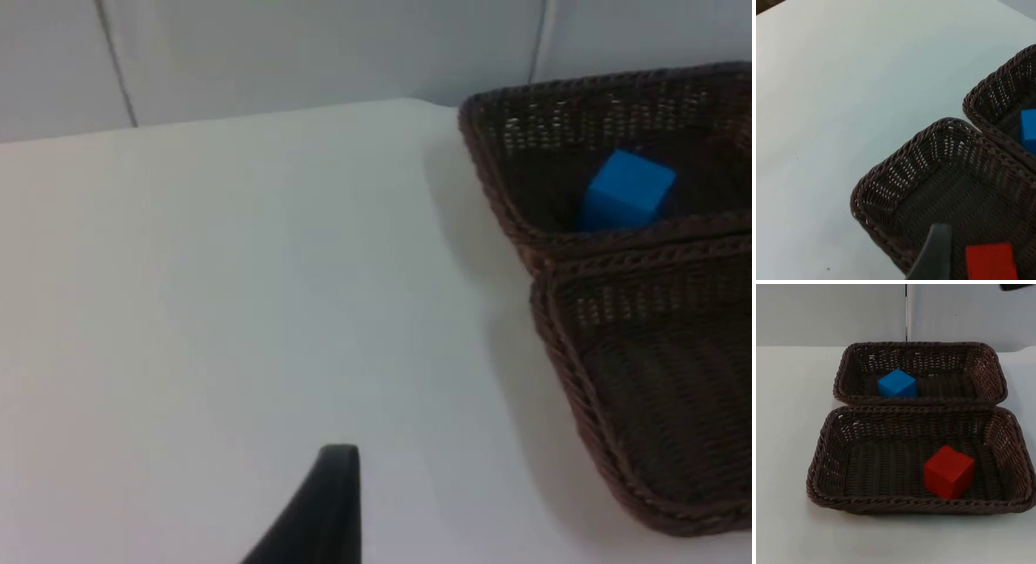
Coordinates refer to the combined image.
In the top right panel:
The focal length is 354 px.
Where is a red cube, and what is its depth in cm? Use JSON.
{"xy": [990, 263], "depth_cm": 38.5}
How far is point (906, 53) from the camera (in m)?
0.658
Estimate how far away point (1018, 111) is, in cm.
55.6
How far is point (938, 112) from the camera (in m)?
0.580
